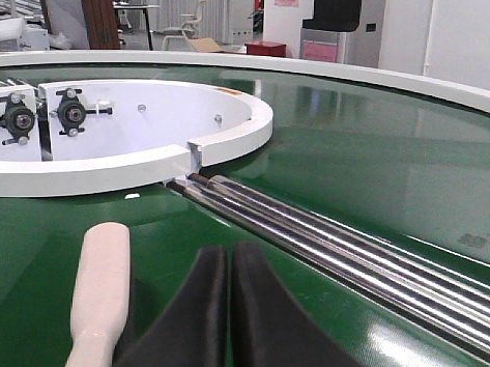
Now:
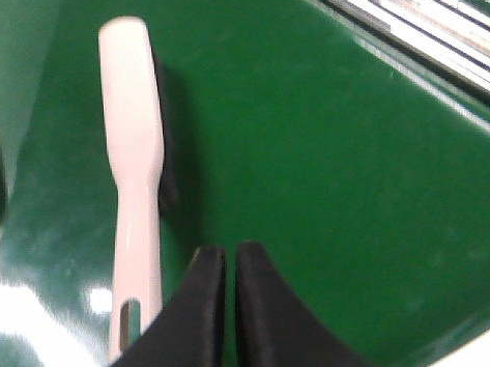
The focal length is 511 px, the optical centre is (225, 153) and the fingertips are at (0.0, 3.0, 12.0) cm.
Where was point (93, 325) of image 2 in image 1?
out of view
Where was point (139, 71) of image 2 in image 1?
[117, 255]
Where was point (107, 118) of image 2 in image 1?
[77, 287]
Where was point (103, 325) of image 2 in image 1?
out of view
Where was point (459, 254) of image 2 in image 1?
out of view
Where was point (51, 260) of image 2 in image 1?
out of view
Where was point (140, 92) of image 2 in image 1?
[114, 269]
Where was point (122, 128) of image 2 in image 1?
[91, 291]
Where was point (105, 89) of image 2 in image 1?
[80, 268]
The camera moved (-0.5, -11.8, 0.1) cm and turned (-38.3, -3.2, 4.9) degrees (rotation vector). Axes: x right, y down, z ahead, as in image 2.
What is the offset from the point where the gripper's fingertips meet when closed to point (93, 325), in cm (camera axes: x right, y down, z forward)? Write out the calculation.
Match in image 1: out of view, so can't triangulate
Estimated depth ≈ 32.2 cm
Right of the camera ≈ -8.2 cm
Down from the camera ≈ 10.7 cm
From the fingertips = (right, down, depth) − fingertips = (-8.2, 10.7, 32.2) − (0.0, 3.0, 12.0) = (-8.2, 7.7, 20.2) cm
Between the fingers? no
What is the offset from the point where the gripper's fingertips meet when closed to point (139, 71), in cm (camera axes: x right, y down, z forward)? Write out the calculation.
Match in image 1: (117, 255)
Lens distortion: small
Without the rotation = (117, 255) rotated by (38.3, 3.2, -4.9) degrees = (133, -97)
Shift in y = -97 − 71 = -168 px
Pixels from centre = -97 − 153 = -250 px
Depth = (focal length × move down − pixels from centre × move ahead) ÷ shift = (511 × (-11.8) − (-250) × 0.1) ÷ (-168) = (-6029.8 − (-25)) ÷ (-168) = -6004.8 ÷ (-168) = 35.7 cm
Right of the camera = (x − centre x) × depth ÷ focal length = (139 − 225) × 35.7 ÷ 511 = -6.0 cm
Down from the camera = (y − centre y) × depth ÷ focal length = (71 − 153) × 35.7 ÷ 511 = -5.7 cm
From the fingertips = (right, down, depth) − fingertips = (-6.0, -5.7, 35.7) − (0.0, 3.0, 12.0) = (-6.0, -8.7, 23.7) cm
Between the fingers? no
